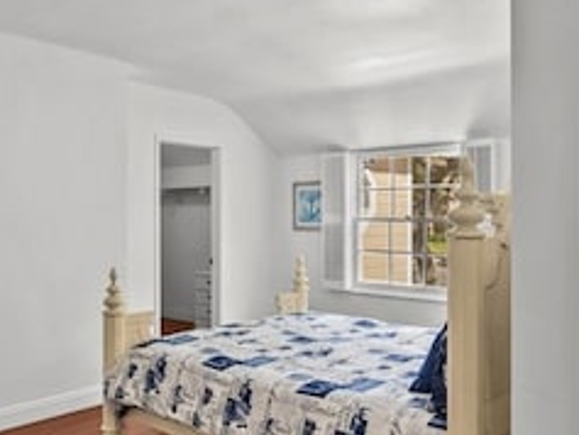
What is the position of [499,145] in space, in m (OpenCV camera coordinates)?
(1.63, -0.56, 4.67)

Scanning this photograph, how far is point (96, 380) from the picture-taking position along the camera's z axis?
14.1 feet

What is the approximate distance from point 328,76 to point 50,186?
2.04 m

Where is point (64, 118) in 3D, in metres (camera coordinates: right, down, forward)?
(-1.48, -0.66, 4.11)

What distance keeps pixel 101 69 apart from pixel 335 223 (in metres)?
2.46

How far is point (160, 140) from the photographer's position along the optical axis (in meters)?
4.98

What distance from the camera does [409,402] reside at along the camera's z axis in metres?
2.30

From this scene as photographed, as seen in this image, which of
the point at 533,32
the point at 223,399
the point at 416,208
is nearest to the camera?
the point at 533,32

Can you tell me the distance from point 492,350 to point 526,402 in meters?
0.58

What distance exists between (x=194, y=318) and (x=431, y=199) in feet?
11.9

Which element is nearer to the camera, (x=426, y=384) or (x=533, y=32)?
(x=533, y=32)

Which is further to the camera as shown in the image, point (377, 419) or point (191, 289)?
point (191, 289)

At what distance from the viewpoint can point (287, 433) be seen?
8.31 feet

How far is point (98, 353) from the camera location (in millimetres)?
4314

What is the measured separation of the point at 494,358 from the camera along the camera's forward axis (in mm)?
2082

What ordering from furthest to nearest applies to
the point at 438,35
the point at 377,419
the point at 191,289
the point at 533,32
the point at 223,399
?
the point at 191,289 → the point at 438,35 → the point at 223,399 → the point at 377,419 → the point at 533,32

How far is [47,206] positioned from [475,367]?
10.0 feet

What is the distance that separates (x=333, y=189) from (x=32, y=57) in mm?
2761

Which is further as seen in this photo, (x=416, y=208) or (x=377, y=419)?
(x=416, y=208)

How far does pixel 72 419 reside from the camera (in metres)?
4.00

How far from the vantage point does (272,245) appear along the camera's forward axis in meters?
6.11

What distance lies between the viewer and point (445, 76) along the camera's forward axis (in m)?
4.15

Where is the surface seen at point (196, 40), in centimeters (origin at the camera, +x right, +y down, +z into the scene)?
(-56, -109, 378)
